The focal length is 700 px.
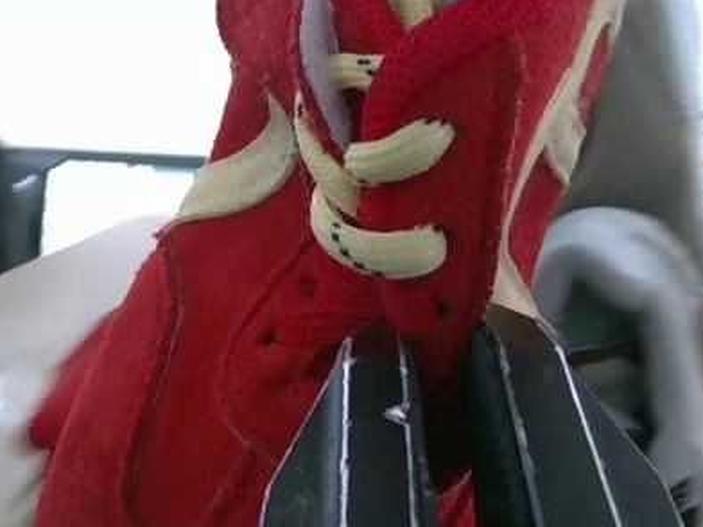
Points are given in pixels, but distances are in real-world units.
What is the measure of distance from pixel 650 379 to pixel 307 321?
138mm

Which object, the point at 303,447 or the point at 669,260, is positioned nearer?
the point at 303,447

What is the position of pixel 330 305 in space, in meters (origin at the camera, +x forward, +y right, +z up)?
(0.099, -0.003, -0.006)

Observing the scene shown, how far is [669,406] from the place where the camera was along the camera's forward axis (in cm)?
19.5

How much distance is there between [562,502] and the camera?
0.199 feet

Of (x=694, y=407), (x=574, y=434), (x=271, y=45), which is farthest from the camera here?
(x=694, y=407)

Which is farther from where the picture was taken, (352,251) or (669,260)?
(669,260)

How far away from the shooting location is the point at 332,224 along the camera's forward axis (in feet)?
0.285

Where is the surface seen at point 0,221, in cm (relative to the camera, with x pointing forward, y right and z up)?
(82.5, -40.7, 4.9)

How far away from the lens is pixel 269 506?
2.55 inches

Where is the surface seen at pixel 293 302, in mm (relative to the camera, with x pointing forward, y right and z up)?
(105, -9, -6)

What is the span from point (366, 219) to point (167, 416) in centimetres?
5.4

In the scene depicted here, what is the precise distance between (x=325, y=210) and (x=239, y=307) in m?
0.032

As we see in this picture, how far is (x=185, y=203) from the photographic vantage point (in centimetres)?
12.8

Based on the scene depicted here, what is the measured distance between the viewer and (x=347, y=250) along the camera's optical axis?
8.5 centimetres

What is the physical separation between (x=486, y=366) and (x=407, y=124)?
1.12 inches

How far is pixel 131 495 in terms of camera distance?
11.6 centimetres

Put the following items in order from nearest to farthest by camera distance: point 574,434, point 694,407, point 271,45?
1. point 574,434
2. point 271,45
3. point 694,407

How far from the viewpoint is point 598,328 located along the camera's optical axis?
207 millimetres

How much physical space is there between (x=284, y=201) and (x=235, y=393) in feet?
0.101

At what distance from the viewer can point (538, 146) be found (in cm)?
9.5

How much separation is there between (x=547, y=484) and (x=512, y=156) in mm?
37

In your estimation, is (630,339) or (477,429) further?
(630,339)
